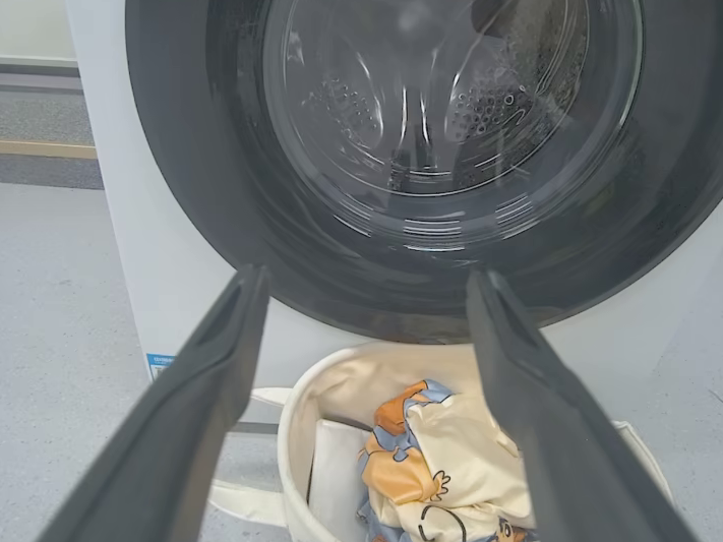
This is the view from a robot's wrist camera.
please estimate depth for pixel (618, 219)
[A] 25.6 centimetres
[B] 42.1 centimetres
[B] 42.1 centimetres
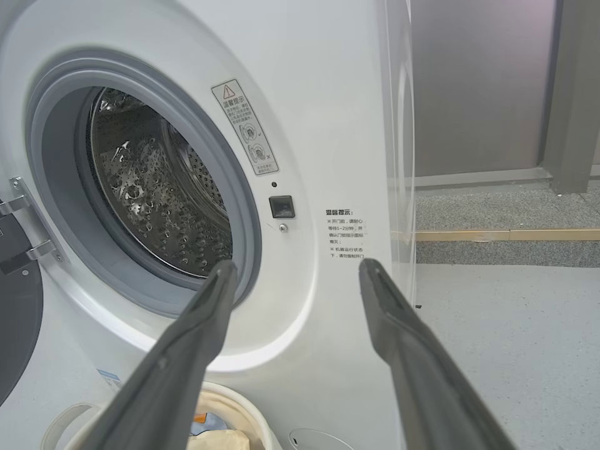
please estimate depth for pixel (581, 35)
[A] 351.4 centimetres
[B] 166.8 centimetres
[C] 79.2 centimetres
[C] 79.2 centimetres
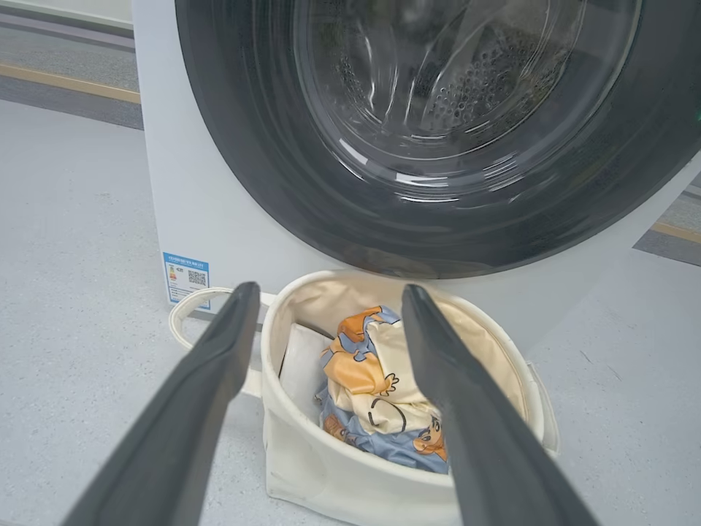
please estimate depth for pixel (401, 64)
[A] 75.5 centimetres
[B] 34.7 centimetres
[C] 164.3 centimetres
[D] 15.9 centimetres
[B] 34.7 centimetres
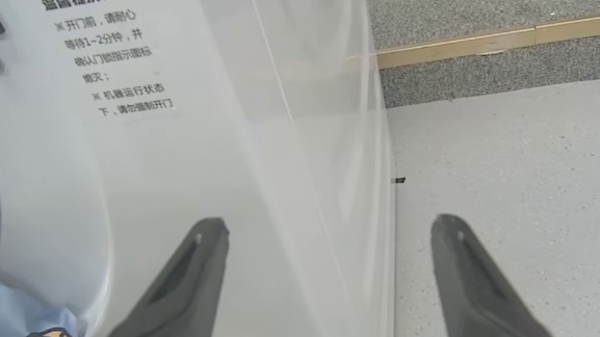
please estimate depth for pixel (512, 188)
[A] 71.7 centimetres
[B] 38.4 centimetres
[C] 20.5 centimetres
[A] 71.7 centimetres
